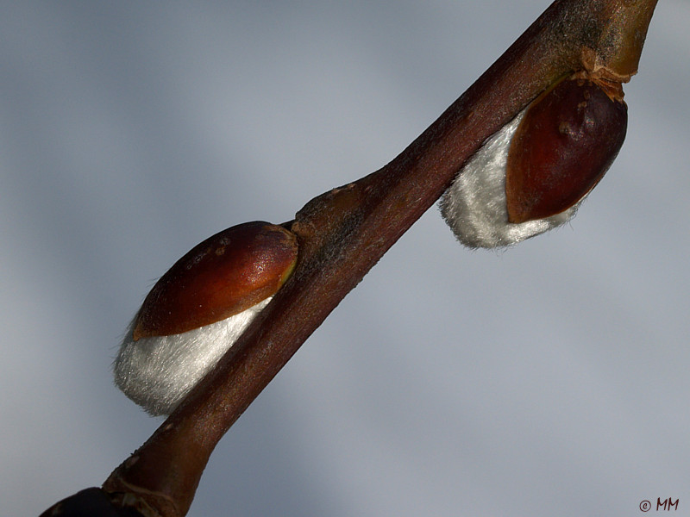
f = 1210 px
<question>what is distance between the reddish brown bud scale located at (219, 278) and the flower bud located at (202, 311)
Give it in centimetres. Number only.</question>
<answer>0.2</answer>
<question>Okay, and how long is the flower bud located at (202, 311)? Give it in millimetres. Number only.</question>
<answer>11</answer>
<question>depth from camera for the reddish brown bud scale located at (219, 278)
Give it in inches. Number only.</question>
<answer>2.4</answer>
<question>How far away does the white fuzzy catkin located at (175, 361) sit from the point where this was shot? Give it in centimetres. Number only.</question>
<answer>6.2</answer>
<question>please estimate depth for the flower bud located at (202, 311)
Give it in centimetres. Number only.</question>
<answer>6.1</answer>
